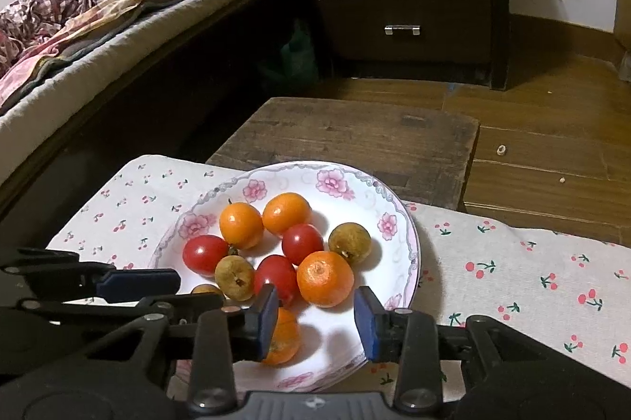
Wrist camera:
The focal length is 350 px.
Carrying the orange at (325, 275) to the dark wooden board at (420, 151) means a horizontal move to the right in the frame.
Since the orange at (325, 275) won't move, the cherry-print cloth at (607, 304) must go to the left in the image to meet it.
In the photo, the white flowered plate at (341, 193) appears, relative to the cherry-print cloth at (607, 304), more to the left.
the cherry-print cloth at (607, 304) is the destination; in depth from the camera, the dark wooden board at (420, 151) goes closer
